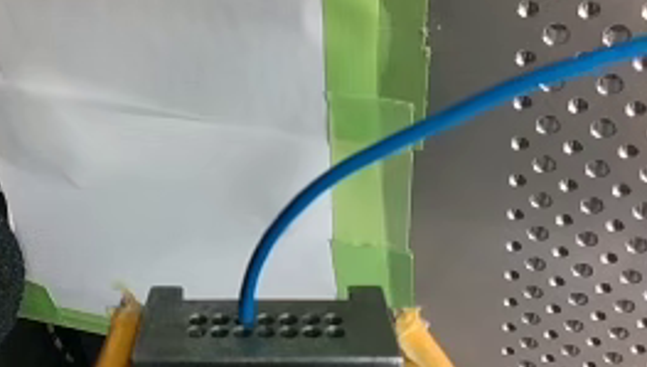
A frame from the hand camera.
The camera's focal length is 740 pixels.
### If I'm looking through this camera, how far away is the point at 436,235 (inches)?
Around 14.4 inches.

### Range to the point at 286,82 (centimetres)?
Around 33.4 centimetres.

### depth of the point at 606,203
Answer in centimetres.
Around 32.3 centimetres.

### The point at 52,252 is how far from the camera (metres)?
Around 0.509 metres.

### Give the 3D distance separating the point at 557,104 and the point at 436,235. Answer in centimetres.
Around 9.3 centimetres.

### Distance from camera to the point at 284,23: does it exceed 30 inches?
No.

